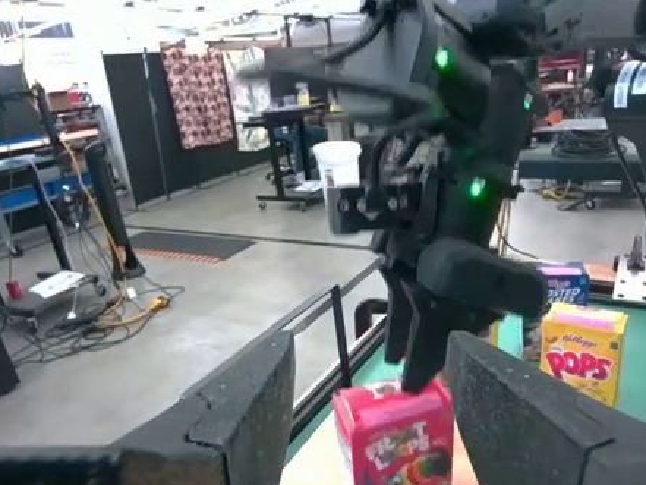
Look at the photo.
Give me the in-plane correction for aiming the gripper at the red box @ x=394, y=424. (in millimetres) Answer in JSON. Count right and up as positive.
Answer:
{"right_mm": 30, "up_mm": -136}
would 190 millimetres of forward travel leave the gripper short of the yellow box @ x=583, y=330
Answer in JSON.
Answer:
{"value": true}
How much farther forward along the approach axis is the red box @ x=394, y=424 than the fingertips, in millimetres? Answer in JSON.
Answer:
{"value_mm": 148}
Should the hand be moved left or right to match up with the yellow box @ x=583, y=330? Answer in JSON.
Answer:
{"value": "right"}
